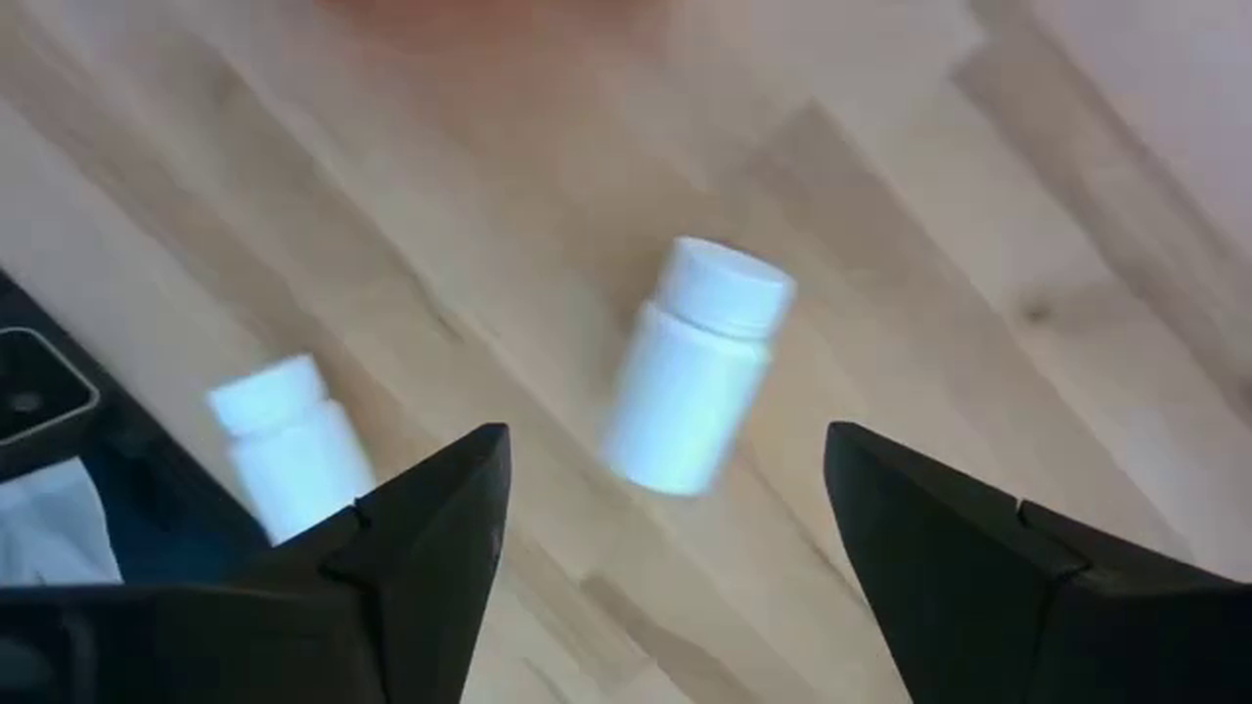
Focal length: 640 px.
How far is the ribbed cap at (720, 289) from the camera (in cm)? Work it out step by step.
Real size: about 3.6 cm
Edges: (665, 268), (784, 314)
Size in pixels = sqrt((784 - 665)^2 + (314 - 268)^2) = 128 px
Distance = focal length * real size / size in pixels = 640 * 3.6 / 128 = 18.0 cm
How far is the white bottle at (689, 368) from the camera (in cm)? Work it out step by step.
Real size: about 3.9 cm
Edges: (630, 347), (755, 391)
Size in pixels = sqrt((755 - 630)^2 + (391 - 347)^2) = 133 px
Distance = focal length * real size / size in pixels = 640 * 3.9 / 133 = 18.8 cm
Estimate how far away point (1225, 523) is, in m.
0.196
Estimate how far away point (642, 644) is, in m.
0.252
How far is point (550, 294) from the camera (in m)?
0.218
